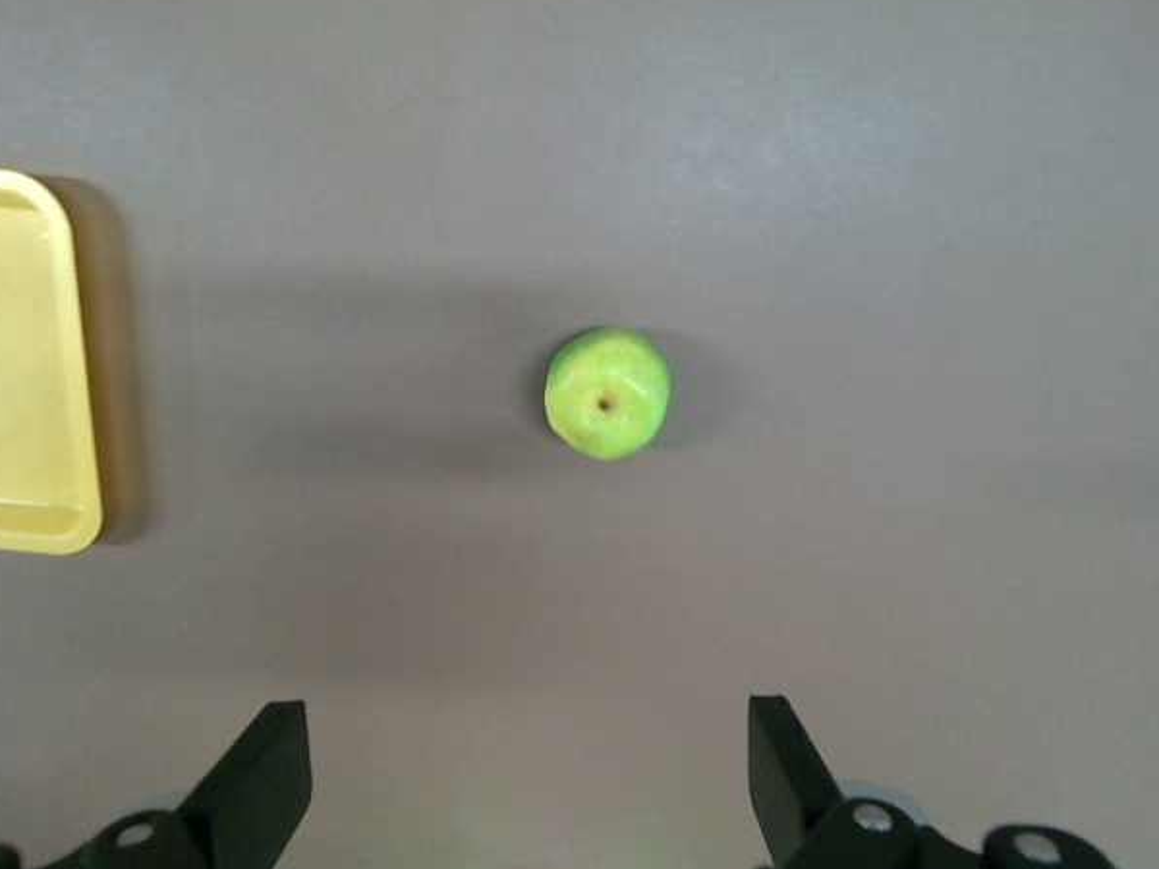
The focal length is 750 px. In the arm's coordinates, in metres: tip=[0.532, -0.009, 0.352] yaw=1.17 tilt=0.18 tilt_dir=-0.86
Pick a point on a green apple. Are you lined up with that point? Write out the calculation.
Green apple: at (609, 387)
Going straight down, the gripper lands at: (594, 404)
Error right in the picture: about 0.009 m
Error up in the picture: about 0.010 m
Picture right, in the arm's axes = (cos(yaw), sin(yaw)) = (cos(1.17), sin(1.17)) = (0.390, 0.921)
Picture up, in the arm's axes = (-sin(yaw), cos(yaw)) = (-0.921, 0.390)
Move = error right * picture right + error up * picture up = 0.009 * (0.390, 0.921) + 0.010 * (-0.921, 0.390) = (-0.006, 0.012) m
Target = tip + move = (0.532, -0.009) + (-0.006, 0.012) = (0.526, 0.003) m
Length of the move = sqrt((-0.006)^2 + 0.012^2) = 0.013 m
Lined up (within 0.02 m)? 0.013 < 0.02, so yes
